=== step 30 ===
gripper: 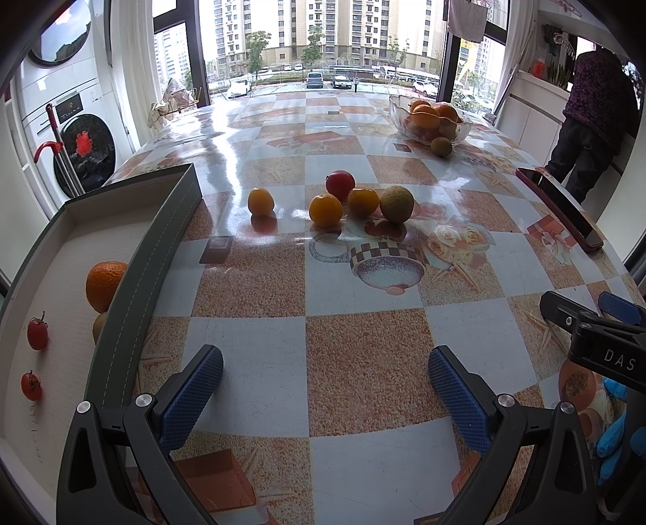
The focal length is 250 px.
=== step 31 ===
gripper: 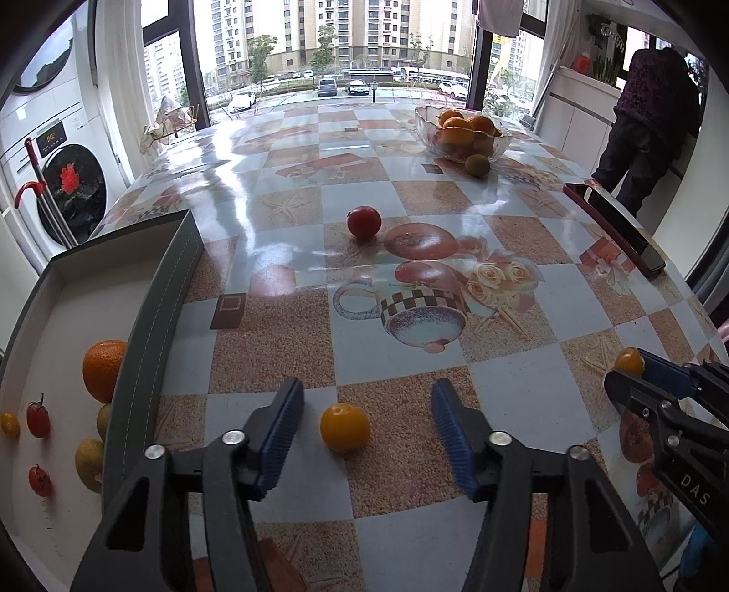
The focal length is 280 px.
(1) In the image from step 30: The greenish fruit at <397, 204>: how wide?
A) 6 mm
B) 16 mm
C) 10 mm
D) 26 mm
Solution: D
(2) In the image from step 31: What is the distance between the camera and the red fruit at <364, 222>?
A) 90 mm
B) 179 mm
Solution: B
